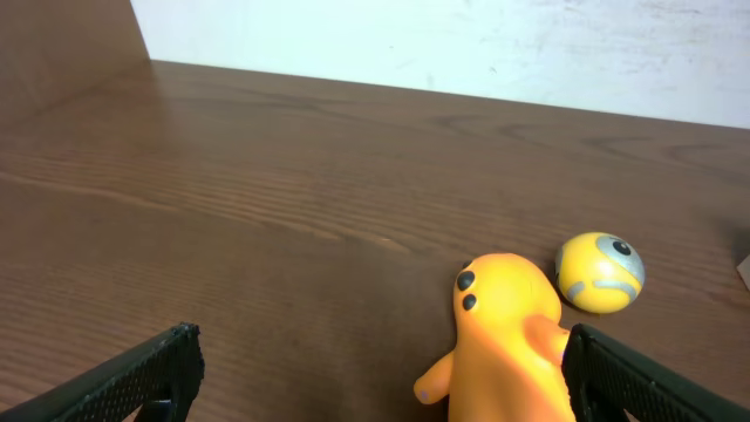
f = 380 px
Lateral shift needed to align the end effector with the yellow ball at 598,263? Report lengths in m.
0.149 m right

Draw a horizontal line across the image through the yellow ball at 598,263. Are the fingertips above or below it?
below

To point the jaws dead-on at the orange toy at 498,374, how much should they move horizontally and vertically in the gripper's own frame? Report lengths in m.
0.061 m right, 0.083 m down

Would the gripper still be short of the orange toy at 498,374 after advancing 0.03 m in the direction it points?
yes

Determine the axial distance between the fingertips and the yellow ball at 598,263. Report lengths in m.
0.143 m

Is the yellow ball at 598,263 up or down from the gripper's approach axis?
down

